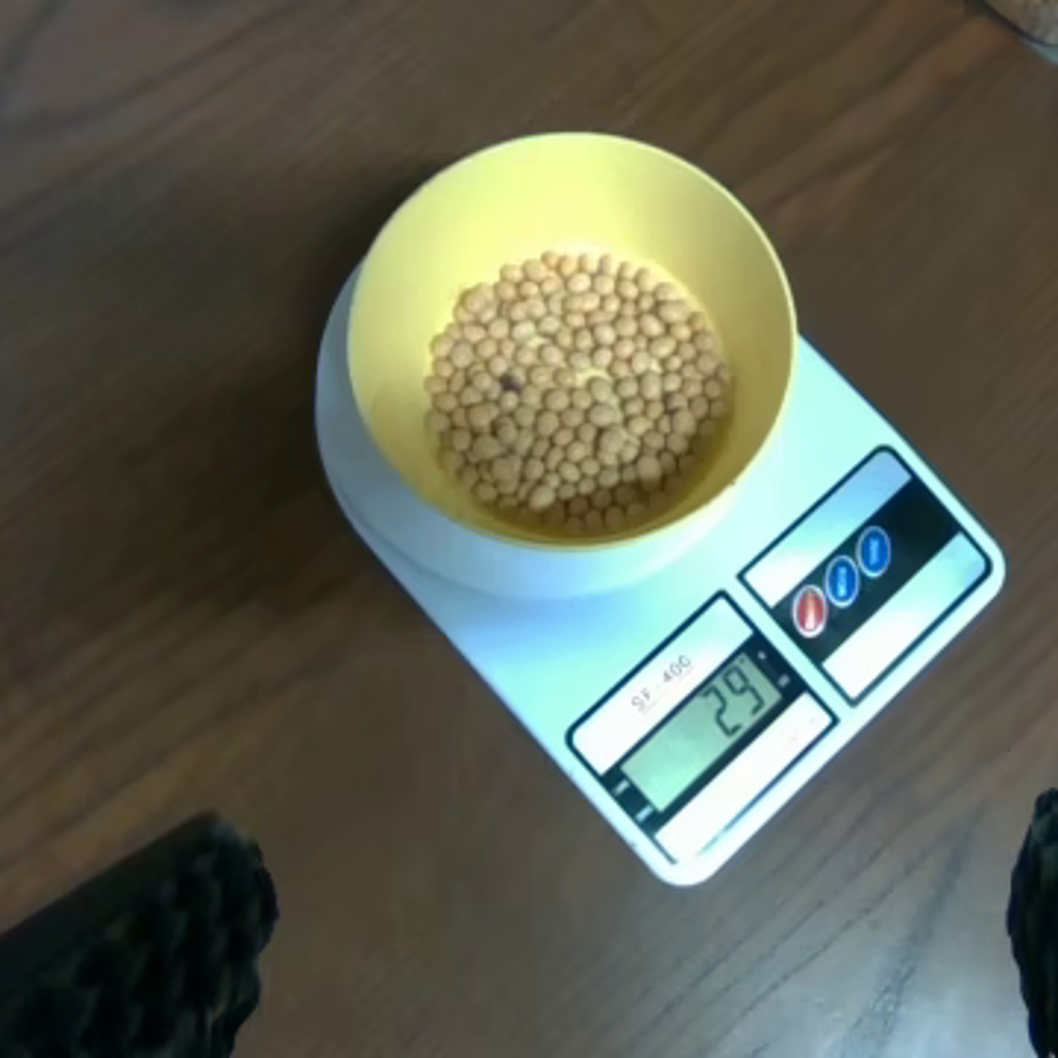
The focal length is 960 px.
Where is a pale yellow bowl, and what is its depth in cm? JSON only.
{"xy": [571, 348], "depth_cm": 29.1}
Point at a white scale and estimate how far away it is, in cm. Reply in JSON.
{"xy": [853, 636], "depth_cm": 30.3}
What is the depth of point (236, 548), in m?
0.322
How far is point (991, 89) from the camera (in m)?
0.374
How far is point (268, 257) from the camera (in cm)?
34.8
